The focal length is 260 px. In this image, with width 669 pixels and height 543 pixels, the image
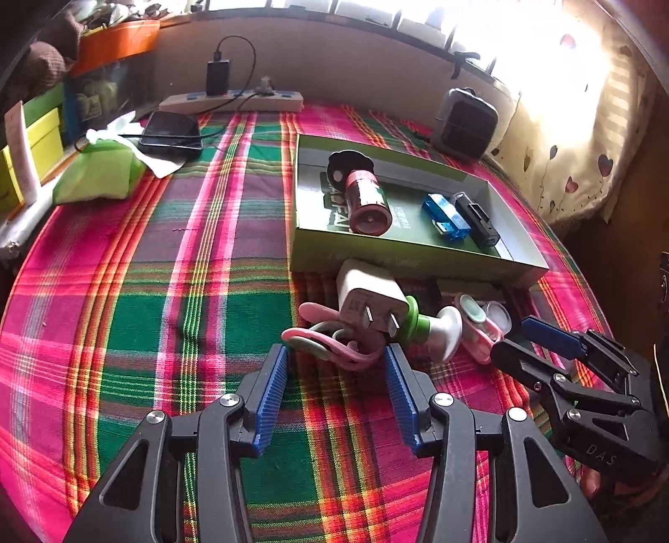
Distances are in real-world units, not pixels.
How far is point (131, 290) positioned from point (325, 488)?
0.156 metres

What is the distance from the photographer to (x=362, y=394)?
0.406ft

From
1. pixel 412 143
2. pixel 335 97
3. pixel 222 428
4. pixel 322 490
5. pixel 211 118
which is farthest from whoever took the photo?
pixel 335 97

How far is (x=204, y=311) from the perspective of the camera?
0.430 feet

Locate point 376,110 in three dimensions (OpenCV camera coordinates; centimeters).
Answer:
(10.1, -40.6, 49.5)

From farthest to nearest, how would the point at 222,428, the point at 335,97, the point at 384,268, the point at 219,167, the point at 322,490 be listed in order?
the point at 335,97 > the point at 219,167 > the point at 384,268 > the point at 322,490 > the point at 222,428

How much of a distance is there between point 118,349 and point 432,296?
0.670ft

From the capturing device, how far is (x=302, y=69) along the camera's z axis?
0.407 m

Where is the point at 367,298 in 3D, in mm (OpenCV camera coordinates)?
(16, 7, 119)

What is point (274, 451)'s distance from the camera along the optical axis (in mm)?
98

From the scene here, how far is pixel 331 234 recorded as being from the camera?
137 mm

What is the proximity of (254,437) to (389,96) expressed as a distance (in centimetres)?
64.9

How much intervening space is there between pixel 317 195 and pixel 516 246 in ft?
0.724

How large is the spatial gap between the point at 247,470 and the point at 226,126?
37.8 centimetres

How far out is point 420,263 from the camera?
0.162 meters

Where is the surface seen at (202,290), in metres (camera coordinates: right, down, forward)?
(-0.077, 0.003, 0.139)

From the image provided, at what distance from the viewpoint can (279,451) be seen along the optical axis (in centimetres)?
9.8

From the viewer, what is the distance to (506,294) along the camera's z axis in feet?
0.653

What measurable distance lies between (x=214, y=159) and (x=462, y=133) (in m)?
0.407

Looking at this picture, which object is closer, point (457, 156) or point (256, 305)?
point (256, 305)

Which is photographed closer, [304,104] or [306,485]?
[306,485]

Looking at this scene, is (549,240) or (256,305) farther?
(549,240)

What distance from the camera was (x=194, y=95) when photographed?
12.30 inches
